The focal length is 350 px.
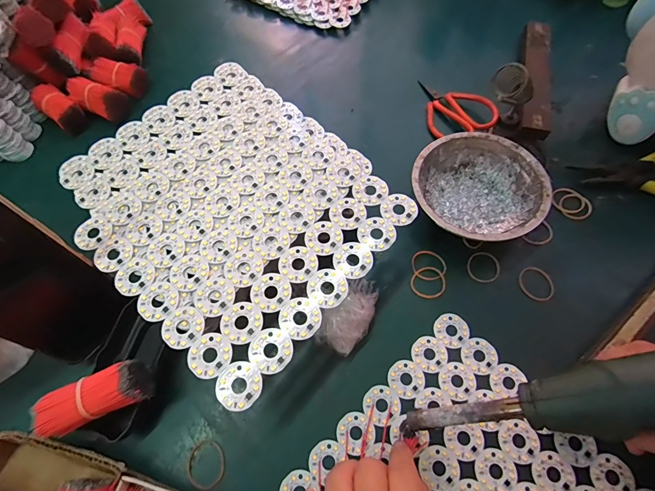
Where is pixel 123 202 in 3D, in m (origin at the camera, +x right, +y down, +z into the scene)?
(-0.182, -0.039, 0.313)

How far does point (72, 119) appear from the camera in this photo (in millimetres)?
432

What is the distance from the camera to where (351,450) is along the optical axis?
28.2 cm

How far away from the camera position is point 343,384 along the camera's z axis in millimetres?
305

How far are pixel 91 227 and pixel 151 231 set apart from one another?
53mm

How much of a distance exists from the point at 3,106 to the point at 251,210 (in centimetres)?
36.7

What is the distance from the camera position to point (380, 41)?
0.546 metres

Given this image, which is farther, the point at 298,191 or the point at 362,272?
the point at 298,191

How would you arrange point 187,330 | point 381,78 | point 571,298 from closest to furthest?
1. point 187,330
2. point 571,298
3. point 381,78

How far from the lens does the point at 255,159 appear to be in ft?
1.080

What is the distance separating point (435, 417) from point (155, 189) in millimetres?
297

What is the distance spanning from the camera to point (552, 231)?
35.9 centimetres

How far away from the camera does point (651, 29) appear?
330 mm

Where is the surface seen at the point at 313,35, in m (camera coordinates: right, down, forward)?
(-0.020, -0.307, 0.512)

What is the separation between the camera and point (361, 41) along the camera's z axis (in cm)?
52.7

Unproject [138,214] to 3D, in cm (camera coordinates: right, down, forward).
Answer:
(-16.5, -2.7, 30.6)

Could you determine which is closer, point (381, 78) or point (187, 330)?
point (187, 330)

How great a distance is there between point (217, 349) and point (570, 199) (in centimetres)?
37.7

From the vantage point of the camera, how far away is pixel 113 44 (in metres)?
0.467

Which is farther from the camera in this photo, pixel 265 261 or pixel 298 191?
pixel 298 191

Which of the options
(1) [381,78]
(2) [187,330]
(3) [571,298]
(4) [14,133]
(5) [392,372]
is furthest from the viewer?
(1) [381,78]

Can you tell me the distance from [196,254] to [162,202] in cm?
6.4
